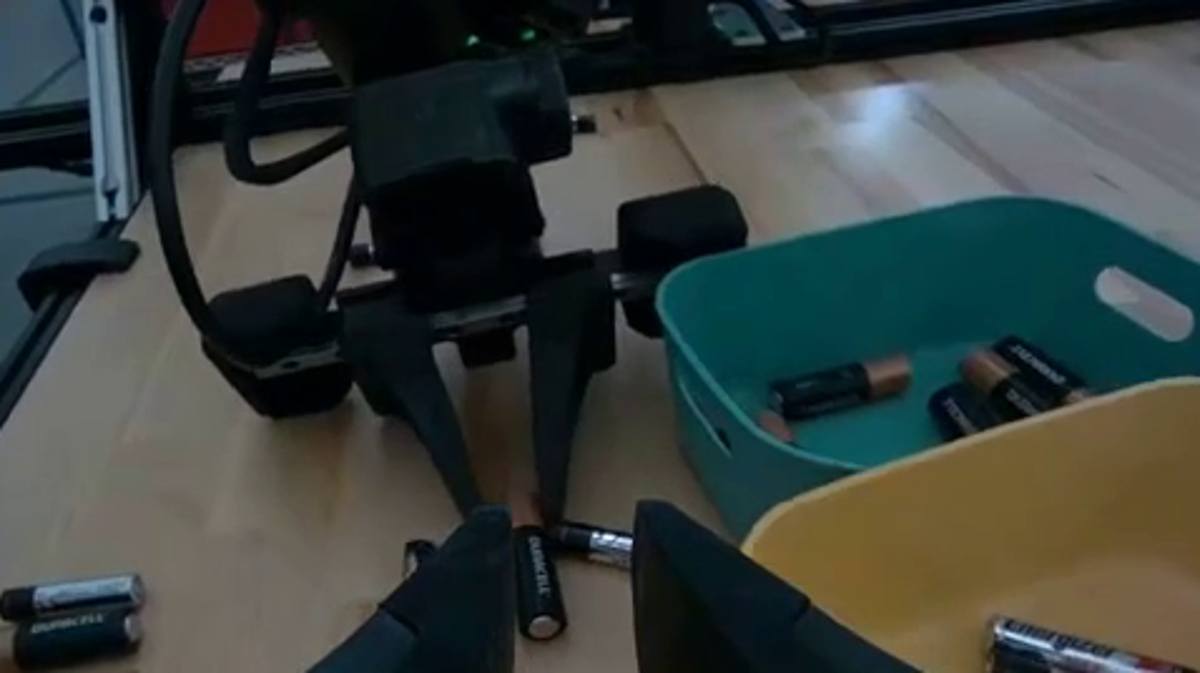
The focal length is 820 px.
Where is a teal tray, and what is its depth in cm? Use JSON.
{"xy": [927, 282], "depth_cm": 30.0}
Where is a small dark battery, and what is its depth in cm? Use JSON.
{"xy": [842, 387], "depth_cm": 28.6}
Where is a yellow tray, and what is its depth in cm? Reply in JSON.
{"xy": [1083, 521], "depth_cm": 22.6}
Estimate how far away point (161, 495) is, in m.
0.30
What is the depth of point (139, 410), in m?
0.34
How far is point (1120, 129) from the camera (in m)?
0.44
